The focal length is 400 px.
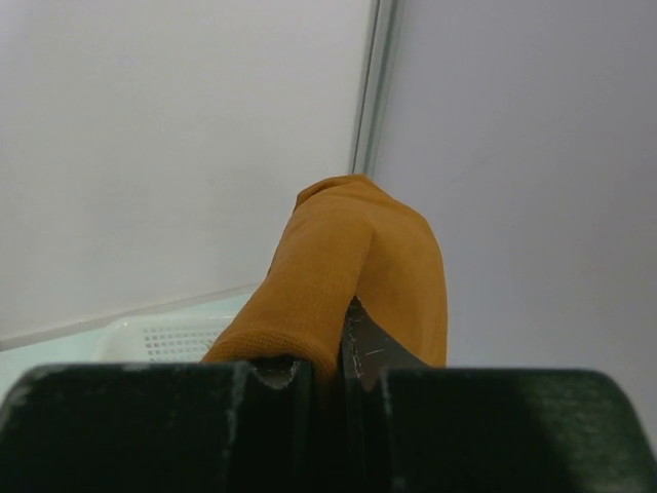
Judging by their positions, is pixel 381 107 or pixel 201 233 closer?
pixel 381 107

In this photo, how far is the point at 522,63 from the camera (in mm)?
391

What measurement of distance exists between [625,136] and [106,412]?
1.356 feet

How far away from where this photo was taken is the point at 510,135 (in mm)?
419

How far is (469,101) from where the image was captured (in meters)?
0.45

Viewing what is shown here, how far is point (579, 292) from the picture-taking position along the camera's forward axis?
0.40 metres

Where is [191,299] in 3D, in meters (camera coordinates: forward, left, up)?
(0.715, 0.253, -0.090)

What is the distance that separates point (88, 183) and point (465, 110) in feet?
1.56

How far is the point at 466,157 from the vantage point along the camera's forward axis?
47.3 cm

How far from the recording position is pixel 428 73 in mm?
487

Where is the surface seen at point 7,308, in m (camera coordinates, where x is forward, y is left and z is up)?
(0.589, 0.483, -0.088)

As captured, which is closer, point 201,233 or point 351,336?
point 351,336

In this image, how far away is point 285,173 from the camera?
0.62m

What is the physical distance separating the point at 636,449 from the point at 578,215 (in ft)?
1.35

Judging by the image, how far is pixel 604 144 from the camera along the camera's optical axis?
34.7cm

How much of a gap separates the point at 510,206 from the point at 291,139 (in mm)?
315

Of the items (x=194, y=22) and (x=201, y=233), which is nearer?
(x=194, y=22)
